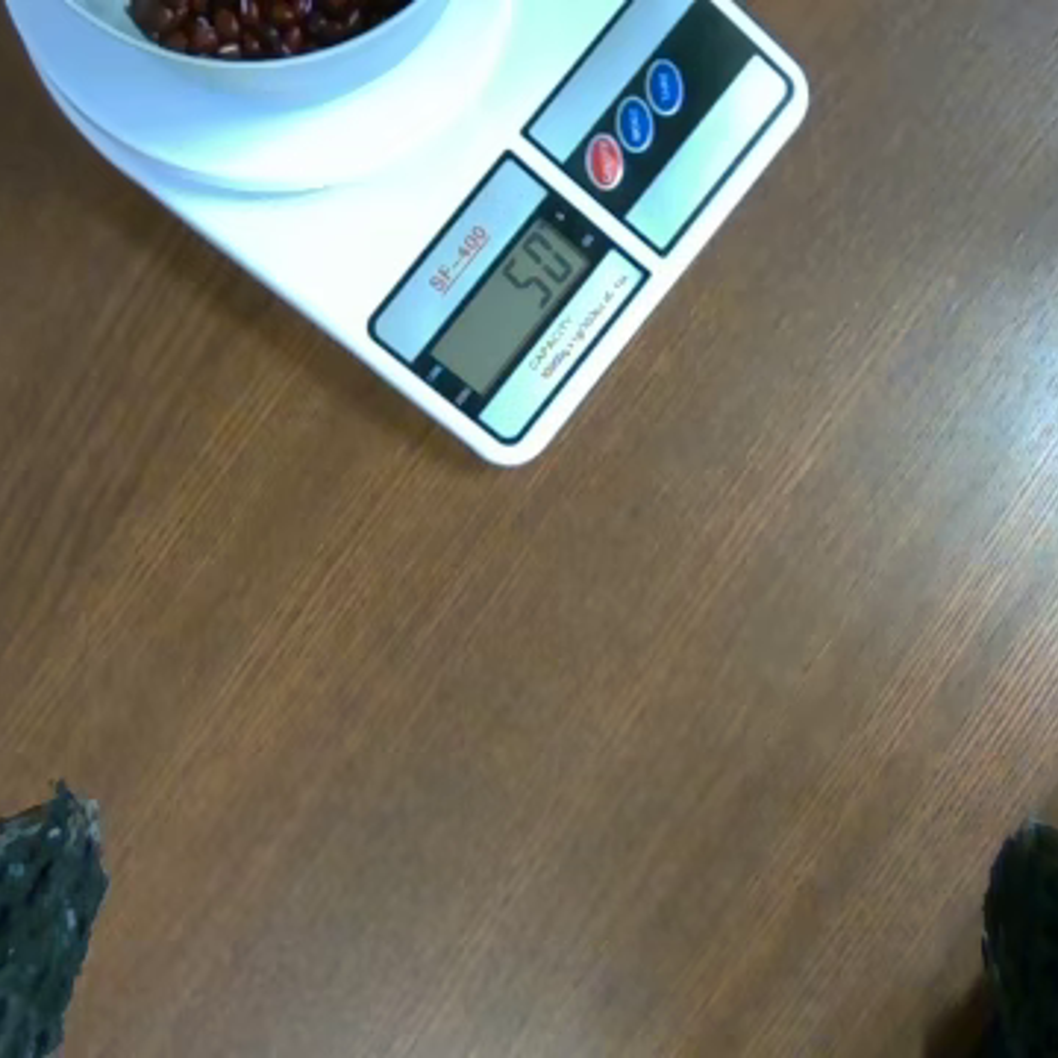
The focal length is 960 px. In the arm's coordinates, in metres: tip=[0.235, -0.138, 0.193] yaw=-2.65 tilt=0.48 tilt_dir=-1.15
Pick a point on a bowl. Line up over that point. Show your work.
Bowl: pixel (318, 74)
Where the gripper would land: (532, 654)
Offset right in the picture ~ -0.054 m
Offset up in the picture ~ 0.147 m
Picture right, in the arm's axes = (cos(yaw), sin(yaw)) = (cos(-2.65), sin(-2.65)) = (-0.882, -0.472)
Picture up, in the arm's axes = (-sin(yaw), cos(yaw)) = (0.472, -0.882)
Move = offset right * picture right + offset up * picture up = -0.054 * (-0.882, -0.472) + 0.147 * (0.472, -0.882) = (0.117, -0.104) m
New position = tip + move = (0.235, -0.138) + (0.117, -0.104) = (0.352, -0.242) m
Distance to move = sqrt(0.117**2 + (-0.104)**2) = 0.157 m
Already lined up (within 0.02 m)? 0.157 >= 0.02, so no
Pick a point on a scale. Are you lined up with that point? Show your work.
Scale: pixel (477, 207)
Where the gripper would land: (532, 654)
Offset right in the picture ~ -0.018 m
Offset up in the picture ~ 0.132 m
Picture right, in the arm's axes = (cos(yaw), sin(yaw)) = (cos(-2.65), sin(-2.65)) = (-0.882, -0.472)
Picture up, in the arm's axes = (-sin(yaw), cos(yaw)) = (0.472, -0.882)
Move = offset right * picture right + offset up * picture up = -0.018 * (-0.882, -0.472) + 0.132 * (0.472, -0.882) = (0.078, -0.108) m
New position = tip + move = (0.235, -0.138) + (0.078, -0.108) = (0.313, -0.246) m
Distance to move = sqrt(0.078**2 + (-0.108)**2) = 0.133 m
Lined up (within 0.02 m)? 0.133 >= 0.02, so no
